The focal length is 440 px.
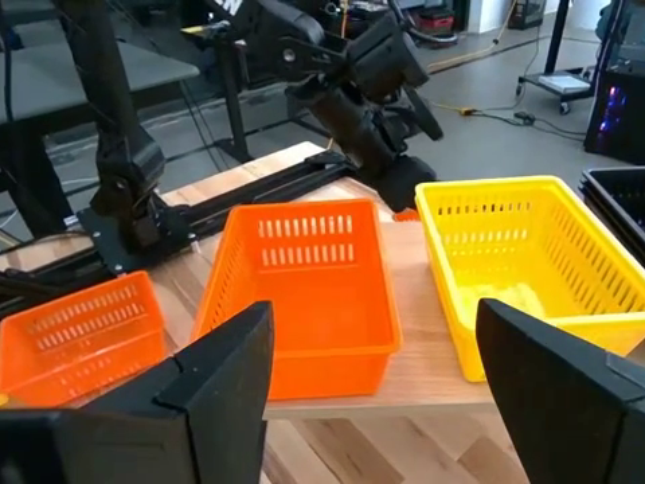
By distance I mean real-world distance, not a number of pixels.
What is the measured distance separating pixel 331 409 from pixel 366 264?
120mm

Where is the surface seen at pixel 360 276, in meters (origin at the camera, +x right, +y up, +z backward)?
(0.031, -0.027, -0.348)

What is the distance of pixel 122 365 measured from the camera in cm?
46.4

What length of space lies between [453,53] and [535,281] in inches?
210.02

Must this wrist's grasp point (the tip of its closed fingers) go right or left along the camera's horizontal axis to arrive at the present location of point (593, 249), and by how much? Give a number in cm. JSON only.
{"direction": "right", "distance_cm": 16.3}

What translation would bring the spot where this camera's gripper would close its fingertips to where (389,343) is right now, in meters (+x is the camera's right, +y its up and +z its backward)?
(0.022, -0.038, -0.133)

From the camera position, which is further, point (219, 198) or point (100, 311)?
point (219, 198)

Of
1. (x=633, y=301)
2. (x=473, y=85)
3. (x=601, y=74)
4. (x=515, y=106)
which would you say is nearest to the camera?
(x=633, y=301)

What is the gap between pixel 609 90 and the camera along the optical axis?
104.01 inches

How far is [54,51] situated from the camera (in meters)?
1.28

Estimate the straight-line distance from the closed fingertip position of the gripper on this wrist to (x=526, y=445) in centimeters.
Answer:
4.2

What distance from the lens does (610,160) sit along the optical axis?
2.65 meters

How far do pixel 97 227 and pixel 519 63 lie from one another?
4.89 metres

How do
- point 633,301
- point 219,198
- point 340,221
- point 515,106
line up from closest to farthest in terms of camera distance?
1. point 633,301
2. point 340,221
3. point 219,198
4. point 515,106

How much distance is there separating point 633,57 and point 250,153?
2.56m

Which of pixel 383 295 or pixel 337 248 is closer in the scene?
pixel 383 295

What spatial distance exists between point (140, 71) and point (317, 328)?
992 mm

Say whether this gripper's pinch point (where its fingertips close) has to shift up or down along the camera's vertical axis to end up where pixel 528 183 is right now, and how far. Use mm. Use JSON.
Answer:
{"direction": "up", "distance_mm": 63}

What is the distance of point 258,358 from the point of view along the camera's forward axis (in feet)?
0.29

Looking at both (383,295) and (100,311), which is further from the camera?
(100,311)

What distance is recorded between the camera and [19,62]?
1.19 metres

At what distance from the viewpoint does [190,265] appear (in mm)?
630

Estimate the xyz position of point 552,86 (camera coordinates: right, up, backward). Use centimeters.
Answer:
(186.0, 125.1, -341.2)

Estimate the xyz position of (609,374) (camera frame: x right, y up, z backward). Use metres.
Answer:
(0.045, -0.021, -0.065)

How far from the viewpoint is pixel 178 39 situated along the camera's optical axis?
311.0 cm

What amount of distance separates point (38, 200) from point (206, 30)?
232.9 cm

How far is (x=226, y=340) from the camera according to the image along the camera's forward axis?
0.262ft
